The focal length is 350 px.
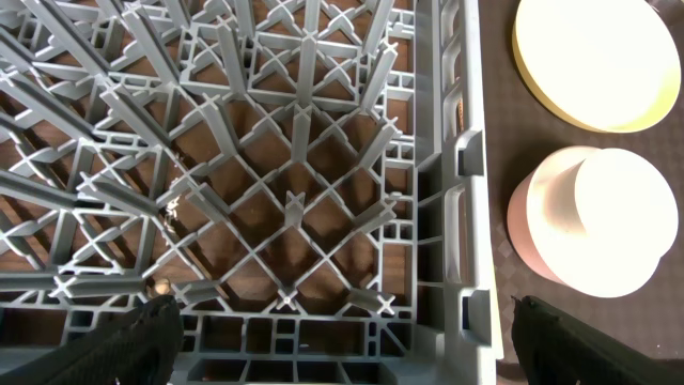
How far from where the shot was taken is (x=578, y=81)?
0.346 m

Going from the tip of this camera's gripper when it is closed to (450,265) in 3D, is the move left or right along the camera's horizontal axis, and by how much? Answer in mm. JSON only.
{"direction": "right", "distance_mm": 70}

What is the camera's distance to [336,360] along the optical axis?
0.245 m

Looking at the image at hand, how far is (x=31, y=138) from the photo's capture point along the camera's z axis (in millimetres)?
263

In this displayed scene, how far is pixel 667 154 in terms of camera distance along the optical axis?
35.0cm

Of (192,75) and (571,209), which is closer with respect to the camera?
(571,209)

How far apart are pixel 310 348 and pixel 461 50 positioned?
0.234 metres

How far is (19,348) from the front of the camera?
0.224 metres

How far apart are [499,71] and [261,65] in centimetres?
22.9

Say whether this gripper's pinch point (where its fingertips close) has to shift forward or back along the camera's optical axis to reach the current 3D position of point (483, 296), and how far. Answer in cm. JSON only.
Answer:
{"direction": "forward", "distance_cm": 9.8}

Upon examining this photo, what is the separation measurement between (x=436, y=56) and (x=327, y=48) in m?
0.095

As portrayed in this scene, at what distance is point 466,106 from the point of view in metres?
0.218

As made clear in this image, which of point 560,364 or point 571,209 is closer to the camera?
point 560,364

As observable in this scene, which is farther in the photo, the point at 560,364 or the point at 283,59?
the point at 283,59

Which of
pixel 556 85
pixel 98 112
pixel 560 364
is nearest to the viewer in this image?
pixel 560 364

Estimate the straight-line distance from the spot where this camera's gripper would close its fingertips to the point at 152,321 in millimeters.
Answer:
49

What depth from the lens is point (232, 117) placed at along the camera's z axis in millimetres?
286

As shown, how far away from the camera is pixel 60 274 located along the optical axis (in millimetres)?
229

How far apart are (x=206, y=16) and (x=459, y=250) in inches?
10.98

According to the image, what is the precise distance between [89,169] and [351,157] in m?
0.201

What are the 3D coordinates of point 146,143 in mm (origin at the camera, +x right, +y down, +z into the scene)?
(-148, -37, 258)

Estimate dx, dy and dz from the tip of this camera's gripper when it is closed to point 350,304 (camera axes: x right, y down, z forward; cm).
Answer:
(0.5, 4.8, 16.0)

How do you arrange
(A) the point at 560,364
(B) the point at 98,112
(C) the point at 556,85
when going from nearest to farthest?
(A) the point at 560,364 → (B) the point at 98,112 → (C) the point at 556,85

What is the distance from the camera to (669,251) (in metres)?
0.325

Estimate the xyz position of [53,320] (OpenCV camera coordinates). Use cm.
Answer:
(-19.8, 8.7, 23.4)

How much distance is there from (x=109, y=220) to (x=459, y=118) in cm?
26.4

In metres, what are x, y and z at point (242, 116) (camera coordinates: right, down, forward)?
(-0.085, -0.064, 0.288)
